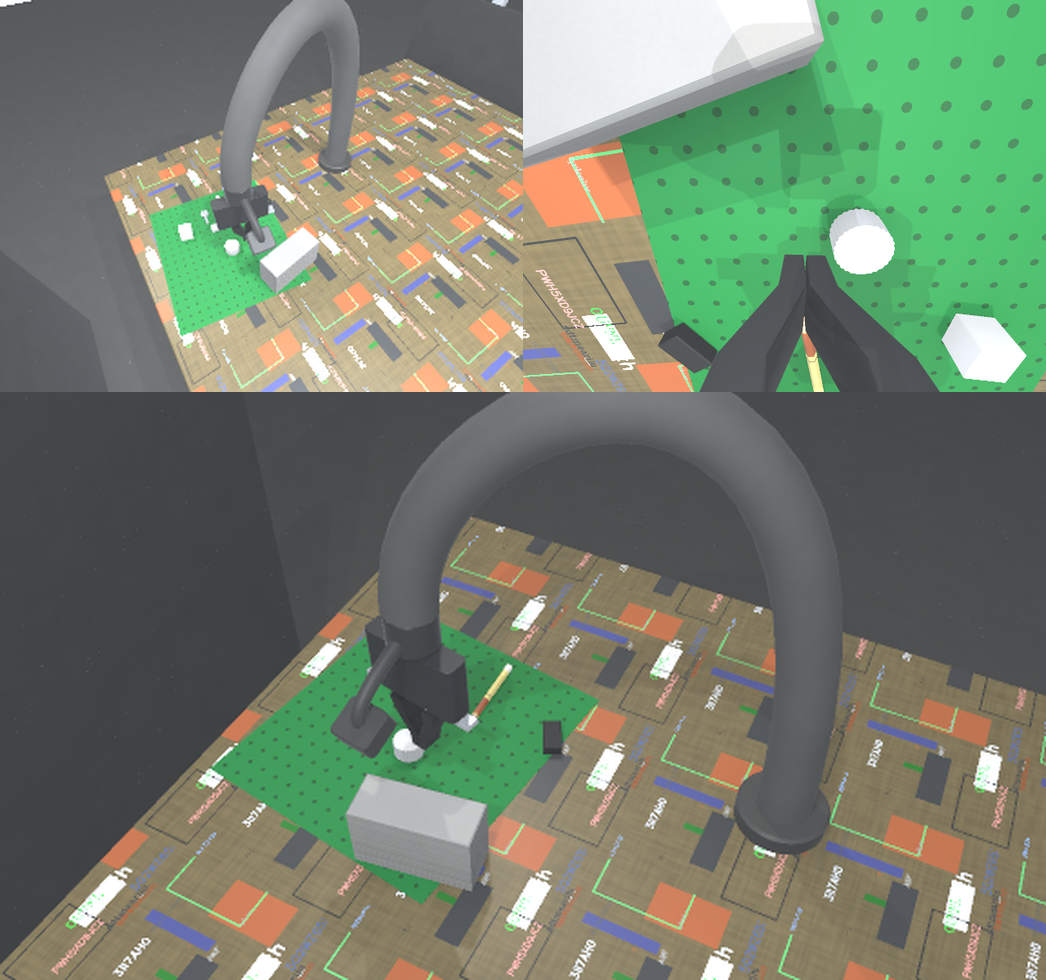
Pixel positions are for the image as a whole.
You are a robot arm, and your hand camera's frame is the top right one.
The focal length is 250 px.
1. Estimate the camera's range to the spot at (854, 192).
0.137 m
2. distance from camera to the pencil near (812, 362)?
0.185 m
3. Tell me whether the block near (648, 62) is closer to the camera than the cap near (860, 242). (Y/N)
Y
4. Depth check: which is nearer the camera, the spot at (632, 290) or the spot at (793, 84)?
the spot at (793, 84)
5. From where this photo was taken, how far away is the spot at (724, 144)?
0.128 m
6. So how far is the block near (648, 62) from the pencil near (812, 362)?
0.207 m
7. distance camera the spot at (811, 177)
0.134 m
